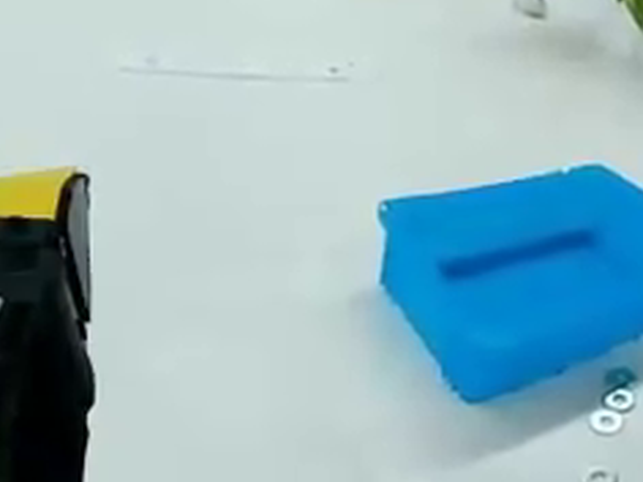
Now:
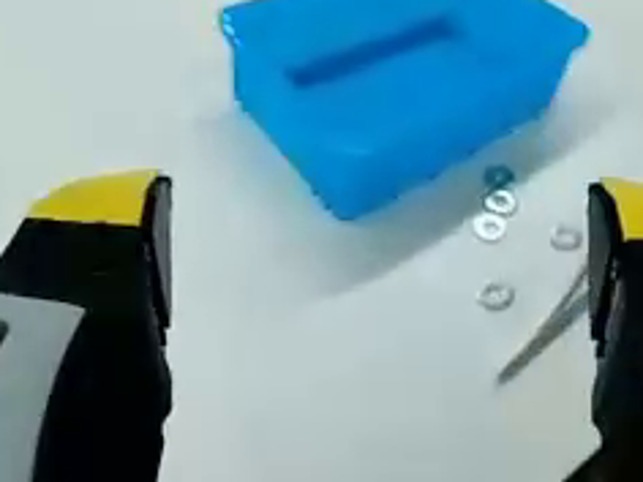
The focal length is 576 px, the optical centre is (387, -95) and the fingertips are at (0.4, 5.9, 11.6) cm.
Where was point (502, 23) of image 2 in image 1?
[639, 236]
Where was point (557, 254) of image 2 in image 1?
out of view
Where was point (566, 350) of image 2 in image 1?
out of view
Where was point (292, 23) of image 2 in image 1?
[446, 221]
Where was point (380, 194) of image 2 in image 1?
[506, 382]
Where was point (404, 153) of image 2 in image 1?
[534, 348]
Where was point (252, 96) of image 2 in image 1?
[397, 282]
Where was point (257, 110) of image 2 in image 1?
[400, 294]
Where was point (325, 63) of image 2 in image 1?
[472, 261]
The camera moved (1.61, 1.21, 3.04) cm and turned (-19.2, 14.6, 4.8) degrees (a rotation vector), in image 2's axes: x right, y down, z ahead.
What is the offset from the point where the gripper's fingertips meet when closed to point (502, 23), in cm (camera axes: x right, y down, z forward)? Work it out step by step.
Match in image 1: (639, 236)
Lens distortion: too large to triangulate
Depth ≈ 34.4 cm
Right of the camera ≈ 7.1 cm
Down from the camera ≈ 7.2 cm
From the fingertips = (right, down, depth) − fingertips = (7.1, 7.2, 34.4) − (0.4, 5.9, 11.6) = (6.7, 1.3, 22.8) cm
Between the fingers? no
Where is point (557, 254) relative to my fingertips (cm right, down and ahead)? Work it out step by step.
Match in image 1: out of view, so can't triangulate
Depth ≈ 21.4 cm
Right of the camera ≈ 7.6 cm
Down from the camera ≈ 15.5 cm
From the fingertips = (right, down, depth) − fingertips = (7.6, 15.5, 21.4) − (0.4, 5.9, 11.6) = (7.2, 9.6, 9.8) cm
Between the fingers? no
